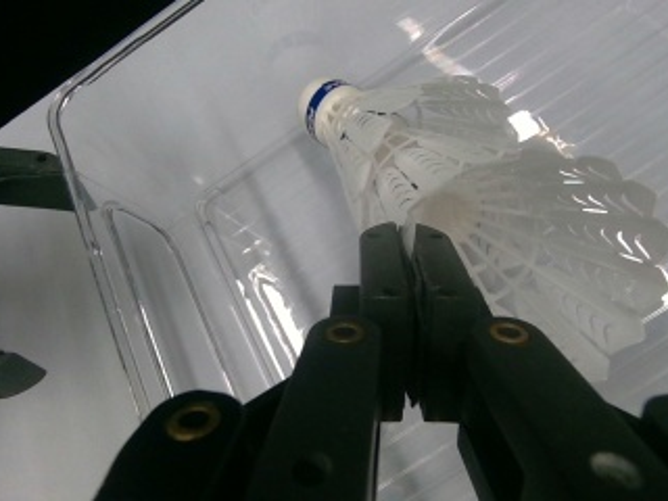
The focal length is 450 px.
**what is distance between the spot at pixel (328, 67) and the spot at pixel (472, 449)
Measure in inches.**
Approx. 7.4 inches.

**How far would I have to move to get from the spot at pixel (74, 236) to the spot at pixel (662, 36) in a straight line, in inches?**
Approx. 10.9 inches.

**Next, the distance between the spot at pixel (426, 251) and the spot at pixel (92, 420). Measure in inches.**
Approx. 6.9 inches.

